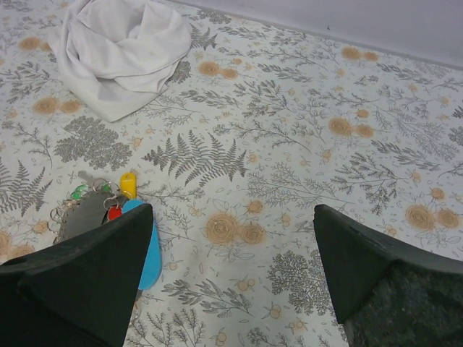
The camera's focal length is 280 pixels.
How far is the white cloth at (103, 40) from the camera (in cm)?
47.8
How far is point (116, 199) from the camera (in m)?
0.380
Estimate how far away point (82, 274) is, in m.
0.082
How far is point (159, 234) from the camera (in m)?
0.368
